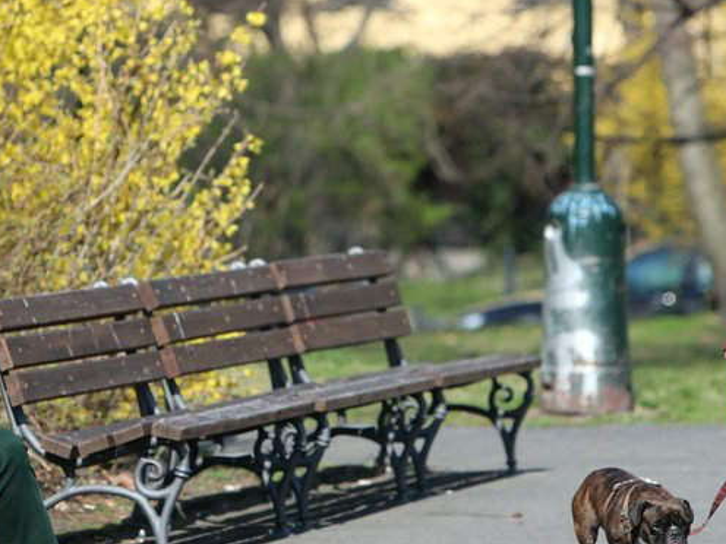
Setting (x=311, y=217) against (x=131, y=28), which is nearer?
(x=131, y=28)

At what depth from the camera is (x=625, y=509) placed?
1313 cm

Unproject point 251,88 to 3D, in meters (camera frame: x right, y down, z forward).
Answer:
(-1.82, -2.98, 67.08)

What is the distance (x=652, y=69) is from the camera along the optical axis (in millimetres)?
61043

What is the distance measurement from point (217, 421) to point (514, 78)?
36022 mm

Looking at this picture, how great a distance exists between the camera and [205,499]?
18.6m

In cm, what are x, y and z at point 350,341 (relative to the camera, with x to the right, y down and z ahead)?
(-6, 32, 1930)

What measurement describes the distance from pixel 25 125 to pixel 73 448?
4.67 metres

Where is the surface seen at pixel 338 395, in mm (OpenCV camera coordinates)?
(-98, 502, 16779)

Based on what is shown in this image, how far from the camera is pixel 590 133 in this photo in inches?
979

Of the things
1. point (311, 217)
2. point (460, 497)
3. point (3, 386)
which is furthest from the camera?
point (311, 217)

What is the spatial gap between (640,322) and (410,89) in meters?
22.7

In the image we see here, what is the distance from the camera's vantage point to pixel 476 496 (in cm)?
1852

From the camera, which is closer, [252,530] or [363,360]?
[252,530]

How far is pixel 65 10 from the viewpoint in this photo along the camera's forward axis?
20.4 meters

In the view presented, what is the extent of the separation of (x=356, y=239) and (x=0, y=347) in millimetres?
62365

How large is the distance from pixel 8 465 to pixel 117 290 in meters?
4.18

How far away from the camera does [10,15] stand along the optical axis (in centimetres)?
1948

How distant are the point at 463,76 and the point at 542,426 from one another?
36.2 metres

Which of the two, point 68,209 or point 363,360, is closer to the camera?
point 68,209

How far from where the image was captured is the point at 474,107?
5434cm

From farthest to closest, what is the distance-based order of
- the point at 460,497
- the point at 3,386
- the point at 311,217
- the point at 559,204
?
1. the point at 311,217
2. the point at 559,204
3. the point at 460,497
4. the point at 3,386

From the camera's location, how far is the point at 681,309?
229ft
